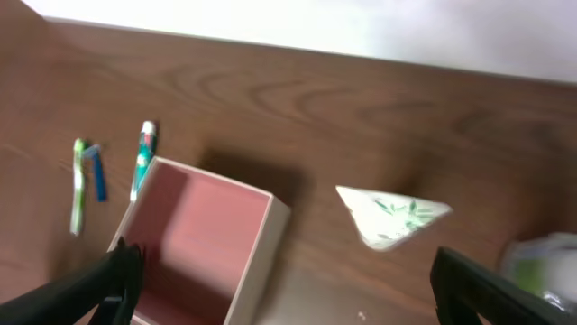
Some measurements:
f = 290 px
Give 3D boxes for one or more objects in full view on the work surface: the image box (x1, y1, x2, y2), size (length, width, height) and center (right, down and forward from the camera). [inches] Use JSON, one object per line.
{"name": "white triangular packet", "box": [336, 186, 452, 251], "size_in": [3.0, 1.4, 8.0], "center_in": [3.7, 2.8, 11.8]}

